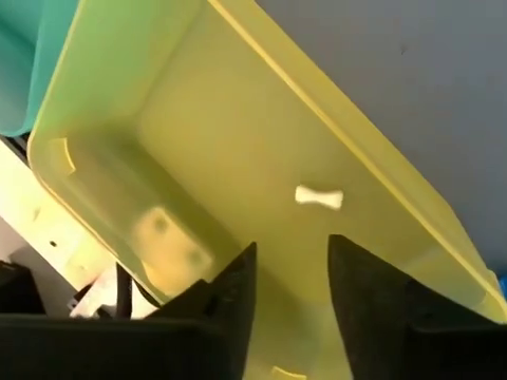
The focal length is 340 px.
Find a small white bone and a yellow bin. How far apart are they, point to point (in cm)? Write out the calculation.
Small white bone: at (318, 197), depth: about 18.0 cm
Yellow bin: at (176, 138), depth: about 20.0 cm
Offset in the image plane: about 8.6 cm
Depth offset = 20.0 - 18.0 = 2.0 cm
Distance = sqrt(offset in the image plane^2 + depth offset^2) = sqrt(8.6^2 + 2.0^2) = 8.8 cm
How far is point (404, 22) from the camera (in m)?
0.141
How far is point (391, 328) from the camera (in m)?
0.065
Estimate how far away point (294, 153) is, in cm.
17.6
